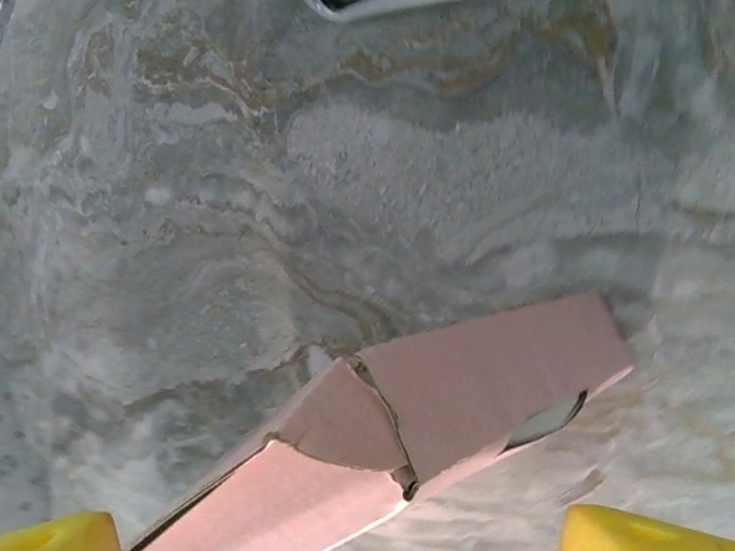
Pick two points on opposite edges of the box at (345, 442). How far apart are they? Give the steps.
Real size ≈ 3.4 cm
Endpoints: (313, 380), (385, 518)
Size in the image = √((385 − 313)² + (518 − 380)²) = 156 px
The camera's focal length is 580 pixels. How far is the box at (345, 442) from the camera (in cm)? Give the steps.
Distance = focal length × real size ÷ size in the image = 580 × 3.4 ÷ 156 = 12.6 cm
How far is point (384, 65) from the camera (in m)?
0.258
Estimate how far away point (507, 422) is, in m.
0.142
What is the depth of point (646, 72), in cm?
19.0
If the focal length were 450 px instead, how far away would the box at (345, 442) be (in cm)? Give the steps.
Distance = focal length × real size ÷ size in the image = 450 × 3.4 ÷ 156 = 9.8 cm
